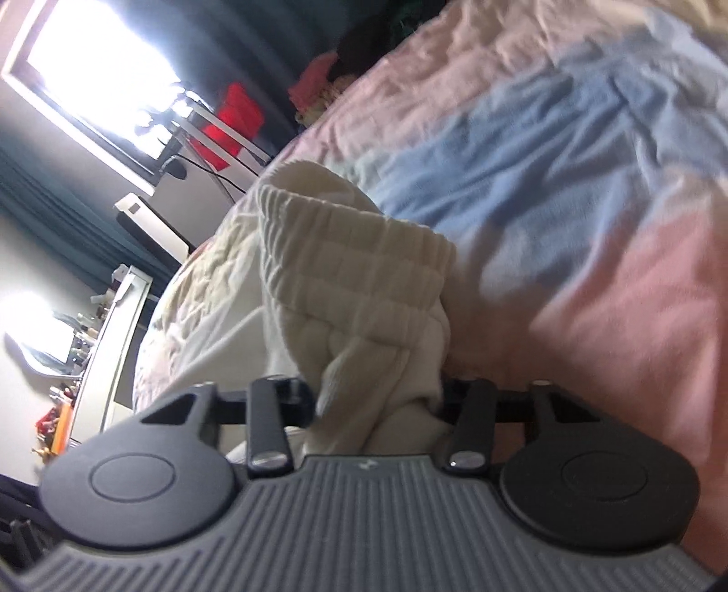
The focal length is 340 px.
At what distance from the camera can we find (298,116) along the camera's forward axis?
51.41 inches

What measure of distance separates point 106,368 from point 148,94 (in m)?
1.400

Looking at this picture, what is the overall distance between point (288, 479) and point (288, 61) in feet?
5.584

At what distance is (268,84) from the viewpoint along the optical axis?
4.400ft

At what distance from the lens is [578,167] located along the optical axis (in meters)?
0.182

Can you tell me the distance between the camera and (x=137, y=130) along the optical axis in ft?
2.721

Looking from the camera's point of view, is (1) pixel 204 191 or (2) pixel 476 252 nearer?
(2) pixel 476 252

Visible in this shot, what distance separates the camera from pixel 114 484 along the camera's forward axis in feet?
0.131

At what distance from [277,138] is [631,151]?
1.568 m

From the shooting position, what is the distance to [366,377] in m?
0.105

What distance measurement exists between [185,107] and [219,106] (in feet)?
0.477

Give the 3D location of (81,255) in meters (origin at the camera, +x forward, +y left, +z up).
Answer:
(1.508, 1.787, 0.203)

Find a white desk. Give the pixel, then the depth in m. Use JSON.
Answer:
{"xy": [109, 346], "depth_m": 1.219}

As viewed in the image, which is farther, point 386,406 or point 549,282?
point 549,282

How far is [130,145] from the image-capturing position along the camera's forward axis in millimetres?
1449

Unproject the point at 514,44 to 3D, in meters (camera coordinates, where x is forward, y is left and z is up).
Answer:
(0.312, -0.179, 0.304)

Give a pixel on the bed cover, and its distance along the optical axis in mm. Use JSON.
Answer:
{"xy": [569, 191], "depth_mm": 178}

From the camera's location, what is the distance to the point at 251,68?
4.177 ft

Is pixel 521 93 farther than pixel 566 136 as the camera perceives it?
Yes
